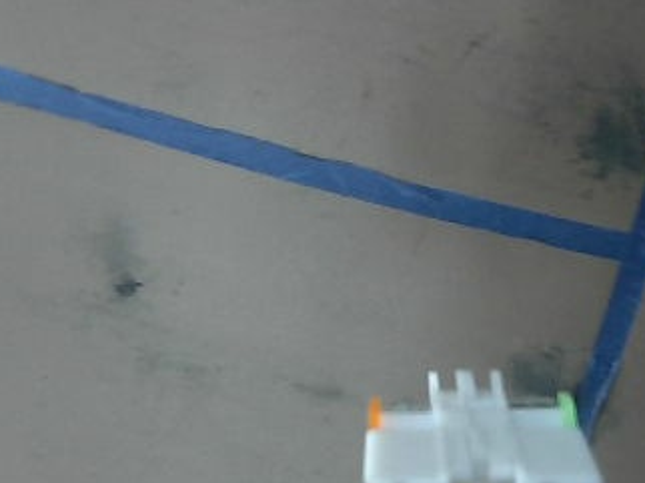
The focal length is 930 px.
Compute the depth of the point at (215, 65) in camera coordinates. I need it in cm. Approximately 30 cm.
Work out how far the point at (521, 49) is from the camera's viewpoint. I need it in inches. Approximately 11 in.
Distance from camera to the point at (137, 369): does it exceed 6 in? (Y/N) Y.
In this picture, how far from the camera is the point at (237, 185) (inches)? Approximately 12 in.
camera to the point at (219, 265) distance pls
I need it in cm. Approximately 32 cm.
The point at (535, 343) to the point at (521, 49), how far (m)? Approximately 0.10 m.
